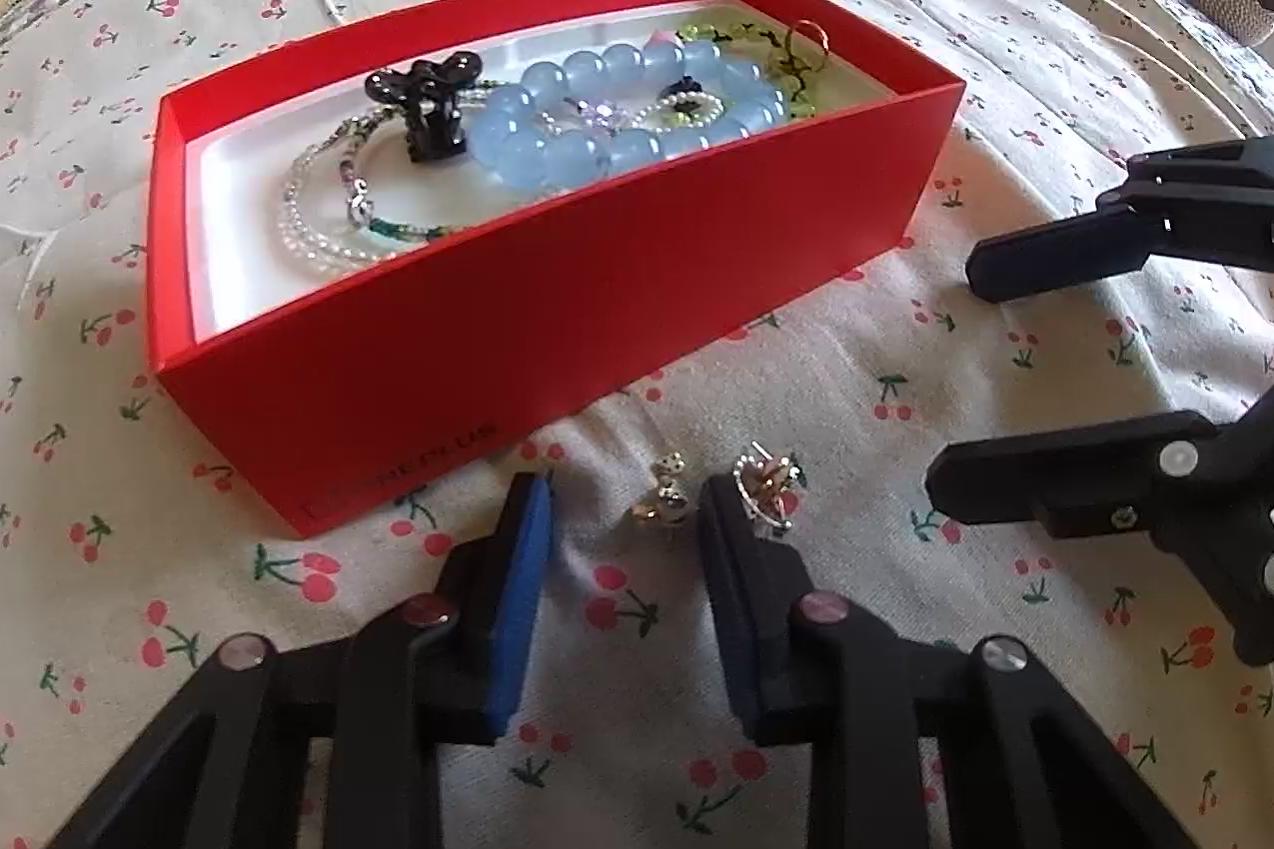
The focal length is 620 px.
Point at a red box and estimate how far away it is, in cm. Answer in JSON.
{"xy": [338, 400], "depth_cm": 8.7}
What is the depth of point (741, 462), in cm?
12.4
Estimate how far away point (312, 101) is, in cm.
12.7
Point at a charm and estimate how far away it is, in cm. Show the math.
Position in the image: (665, 507)
Opposite edges: (652, 526), (684, 460)
Size in the image = √((684 - 652)² + (526 - 460)²) = 73 px
True size ≈ 1.5 cm
Depth = focal length · true size / size in the image = 620 · 1.5 / 73 = 12.7 cm
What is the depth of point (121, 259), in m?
0.134
